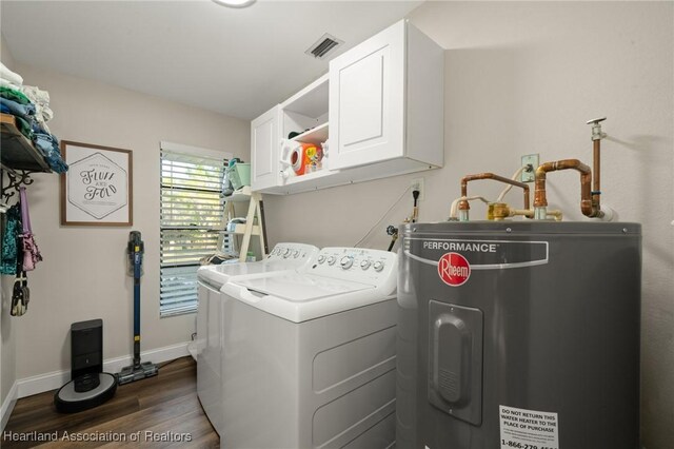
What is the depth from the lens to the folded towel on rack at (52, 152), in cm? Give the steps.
Edges: (38, 132), (65, 172)
Actual size across the view ≈ 28.2 cm
Size in pixels = √((65 - 38)² + (172 - 132)²) = 48 px
Focal length ≈ 290 px
Depth = focal length · actual size / size in pixels = 290 · 28.2 / 48 = 170.4 cm
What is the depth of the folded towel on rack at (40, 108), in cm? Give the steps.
Edges: (23, 84), (46, 127)
Actual size across the view ≈ 26.8 cm
Size in pixels = √((46 - 23)² + (127 - 84)²) = 49 px
Depth = focal length · actual size / size in pixels = 290 · 26.8 / 49 = 158.6 cm
